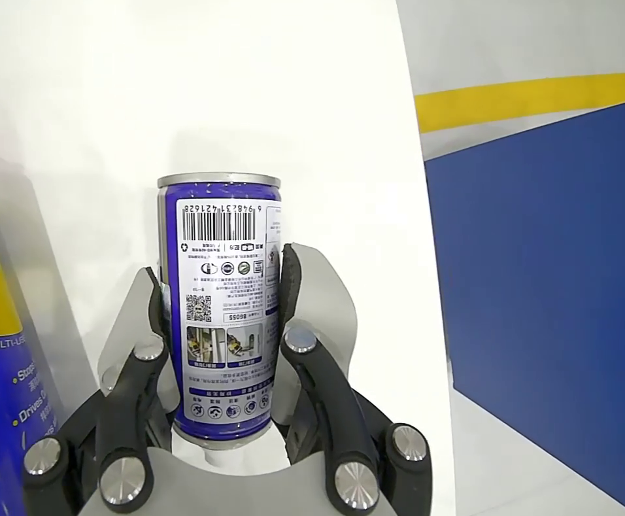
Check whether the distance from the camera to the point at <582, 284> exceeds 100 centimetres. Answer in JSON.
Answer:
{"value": false}
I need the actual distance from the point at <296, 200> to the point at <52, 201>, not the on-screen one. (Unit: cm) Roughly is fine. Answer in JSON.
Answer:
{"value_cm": 10}
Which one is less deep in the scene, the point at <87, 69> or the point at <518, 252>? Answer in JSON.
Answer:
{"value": "point at <87, 69>"}
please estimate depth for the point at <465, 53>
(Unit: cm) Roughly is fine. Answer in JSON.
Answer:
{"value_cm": 94}
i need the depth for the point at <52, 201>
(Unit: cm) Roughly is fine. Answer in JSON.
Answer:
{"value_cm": 11}
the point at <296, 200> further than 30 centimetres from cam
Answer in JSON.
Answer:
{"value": false}
